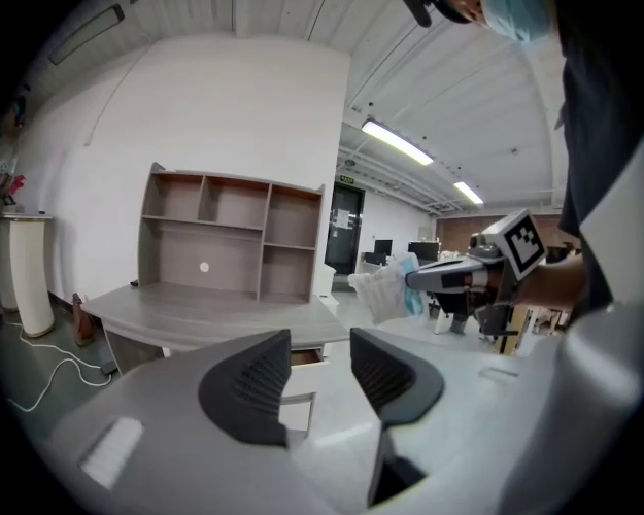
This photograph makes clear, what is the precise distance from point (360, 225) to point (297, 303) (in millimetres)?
3558

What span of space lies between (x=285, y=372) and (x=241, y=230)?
2.518 ft

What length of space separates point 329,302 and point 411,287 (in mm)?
1137

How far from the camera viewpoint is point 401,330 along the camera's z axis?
1983 mm

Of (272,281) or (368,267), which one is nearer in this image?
(272,281)

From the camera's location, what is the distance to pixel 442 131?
1.520m

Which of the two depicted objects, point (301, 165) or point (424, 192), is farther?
point (424, 192)

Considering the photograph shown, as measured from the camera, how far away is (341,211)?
374.9 centimetres

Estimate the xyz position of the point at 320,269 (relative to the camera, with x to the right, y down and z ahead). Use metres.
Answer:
(-0.006, 0.069, 0.902)

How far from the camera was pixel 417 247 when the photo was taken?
2.387 meters

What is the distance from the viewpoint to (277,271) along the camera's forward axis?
0.814 meters

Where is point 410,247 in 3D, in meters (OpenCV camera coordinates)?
(1.579, -0.171, 2.550)

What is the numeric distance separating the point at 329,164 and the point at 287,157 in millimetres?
248

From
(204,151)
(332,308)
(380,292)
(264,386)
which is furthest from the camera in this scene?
(332,308)

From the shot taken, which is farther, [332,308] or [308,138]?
[332,308]

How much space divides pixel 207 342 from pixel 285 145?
97.2 cm

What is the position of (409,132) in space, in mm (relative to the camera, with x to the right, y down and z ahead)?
(1345, -1911, 1791)

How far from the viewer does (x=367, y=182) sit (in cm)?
354.5

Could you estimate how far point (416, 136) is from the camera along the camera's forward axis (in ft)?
6.006

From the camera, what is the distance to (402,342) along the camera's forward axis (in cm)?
6.7

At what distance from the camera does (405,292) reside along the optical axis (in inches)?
7.96

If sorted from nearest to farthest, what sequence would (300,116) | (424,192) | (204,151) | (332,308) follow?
(204,151)
(300,116)
(332,308)
(424,192)

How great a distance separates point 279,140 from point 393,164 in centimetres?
294.6
